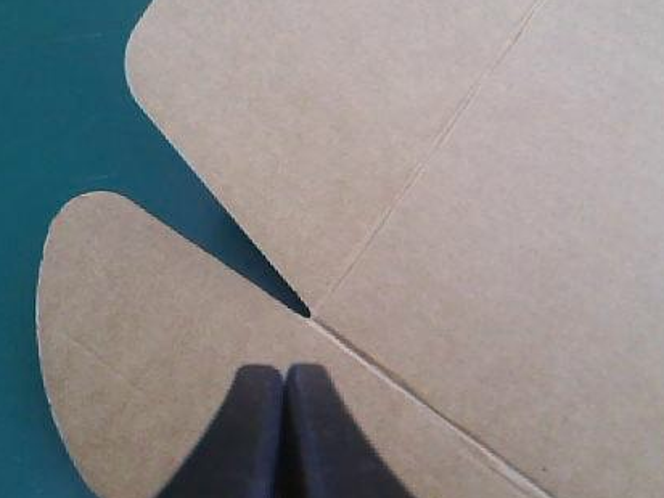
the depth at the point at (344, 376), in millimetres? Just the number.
211
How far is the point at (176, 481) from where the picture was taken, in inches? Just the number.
3.4
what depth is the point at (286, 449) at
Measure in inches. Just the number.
4.0
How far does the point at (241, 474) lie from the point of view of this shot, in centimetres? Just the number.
8.7
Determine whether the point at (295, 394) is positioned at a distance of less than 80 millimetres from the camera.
No
